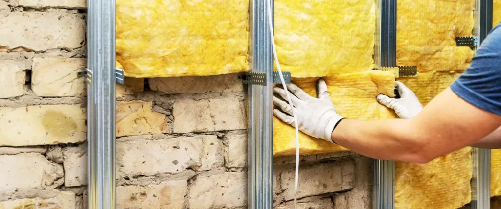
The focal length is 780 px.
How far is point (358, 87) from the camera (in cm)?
216.4
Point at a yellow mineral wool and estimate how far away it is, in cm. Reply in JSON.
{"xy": [345, 104], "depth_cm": 215.1}
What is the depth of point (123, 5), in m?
1.871
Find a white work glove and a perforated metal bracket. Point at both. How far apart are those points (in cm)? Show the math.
White work glove: at (307, 110), depth ≈ 204.6 cm
Perforated metal bracket: at (262, 78), depth ≈ 197.9 cm
Gap across the image ≈ 14.6 cm
Depth gap = 204.6 − 197.9 = 6.7 cm
Total distance = √(gap across the image² + depth gap²) = √(14.6² + 6.7²) = 16.1 cm
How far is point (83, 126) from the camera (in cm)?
194.1
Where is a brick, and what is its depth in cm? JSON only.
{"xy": [169, 155], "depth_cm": 203.6}
